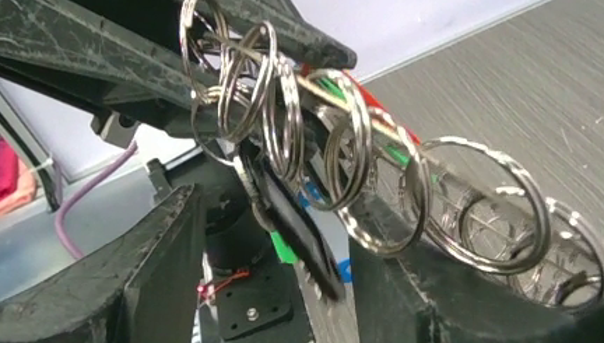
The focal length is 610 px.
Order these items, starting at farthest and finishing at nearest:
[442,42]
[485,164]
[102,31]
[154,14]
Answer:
[442,42], [485,164], [154,14], [102,31]

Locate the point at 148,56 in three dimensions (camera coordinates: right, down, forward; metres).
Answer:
(-0.033, -0.025, 0.130)

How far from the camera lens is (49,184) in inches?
32.69

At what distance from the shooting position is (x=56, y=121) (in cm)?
81.8

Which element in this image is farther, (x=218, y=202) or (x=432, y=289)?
(x=218, y=202)

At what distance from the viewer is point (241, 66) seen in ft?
0.376

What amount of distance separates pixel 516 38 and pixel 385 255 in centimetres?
71.3

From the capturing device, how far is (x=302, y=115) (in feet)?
0.334

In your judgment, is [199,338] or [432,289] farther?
[199,338]

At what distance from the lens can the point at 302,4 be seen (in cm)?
80.2

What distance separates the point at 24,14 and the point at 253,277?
476 millimetres

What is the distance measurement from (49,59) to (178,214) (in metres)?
0.050

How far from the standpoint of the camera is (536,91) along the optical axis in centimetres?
66.0

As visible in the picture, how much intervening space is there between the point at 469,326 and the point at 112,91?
129 millimetres

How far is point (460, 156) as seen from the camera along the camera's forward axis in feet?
2.052

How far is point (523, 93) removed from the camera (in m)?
0.665

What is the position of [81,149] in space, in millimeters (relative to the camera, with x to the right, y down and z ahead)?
(-313, -32, 850)
